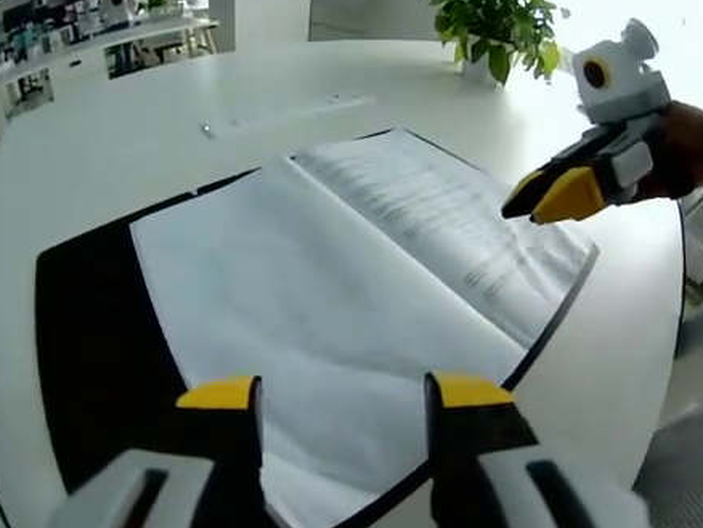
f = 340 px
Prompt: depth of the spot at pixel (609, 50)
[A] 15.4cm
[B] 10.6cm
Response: A

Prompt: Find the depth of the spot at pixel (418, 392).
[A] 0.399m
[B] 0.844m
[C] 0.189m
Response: C

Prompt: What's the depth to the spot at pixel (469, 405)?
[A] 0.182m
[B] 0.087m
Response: B

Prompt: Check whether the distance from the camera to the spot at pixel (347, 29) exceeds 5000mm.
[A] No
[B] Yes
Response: A

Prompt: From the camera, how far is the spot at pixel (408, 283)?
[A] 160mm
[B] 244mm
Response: B

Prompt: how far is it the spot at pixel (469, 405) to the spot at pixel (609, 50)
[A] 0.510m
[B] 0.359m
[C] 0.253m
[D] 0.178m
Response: C

